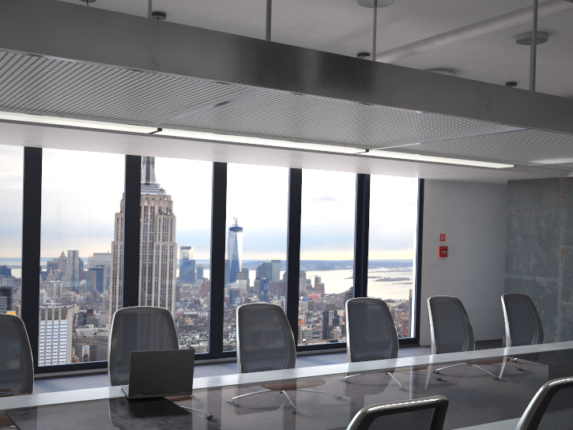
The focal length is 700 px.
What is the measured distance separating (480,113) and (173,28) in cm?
165

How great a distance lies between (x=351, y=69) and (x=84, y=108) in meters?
1.40

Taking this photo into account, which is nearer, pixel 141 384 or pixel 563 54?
pixel 141 384

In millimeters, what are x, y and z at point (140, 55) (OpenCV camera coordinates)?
(-532, -578, 2569)

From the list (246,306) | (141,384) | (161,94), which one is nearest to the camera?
(161,94)

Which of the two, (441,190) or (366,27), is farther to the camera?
(441,190)

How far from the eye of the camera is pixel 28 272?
770 cm

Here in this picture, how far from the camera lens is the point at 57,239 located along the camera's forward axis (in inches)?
310

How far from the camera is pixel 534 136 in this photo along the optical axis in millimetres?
4164

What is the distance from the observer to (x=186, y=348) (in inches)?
342

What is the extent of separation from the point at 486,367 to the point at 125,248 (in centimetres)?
466

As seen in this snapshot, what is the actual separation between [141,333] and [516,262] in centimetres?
702

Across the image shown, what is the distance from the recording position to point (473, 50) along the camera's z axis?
20.6 ft

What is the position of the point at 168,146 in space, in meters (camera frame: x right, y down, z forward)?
(-1.20, -0.69, 7.16)

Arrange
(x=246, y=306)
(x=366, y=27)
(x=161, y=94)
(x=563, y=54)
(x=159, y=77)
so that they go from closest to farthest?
(x=159, y=77) < (x=161, y=94) < (x=246, y=306) < (x=366, y=27) < (x=563, y=54)

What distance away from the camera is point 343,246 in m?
10.0

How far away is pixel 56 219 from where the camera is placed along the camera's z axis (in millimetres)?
7875

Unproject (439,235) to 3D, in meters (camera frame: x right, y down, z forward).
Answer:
(2.38, 0.33, 10.88)

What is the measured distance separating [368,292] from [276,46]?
300 inches

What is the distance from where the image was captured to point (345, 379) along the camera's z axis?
458 centimetres

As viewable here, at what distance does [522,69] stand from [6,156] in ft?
17.8

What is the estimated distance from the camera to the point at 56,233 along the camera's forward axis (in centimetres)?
787
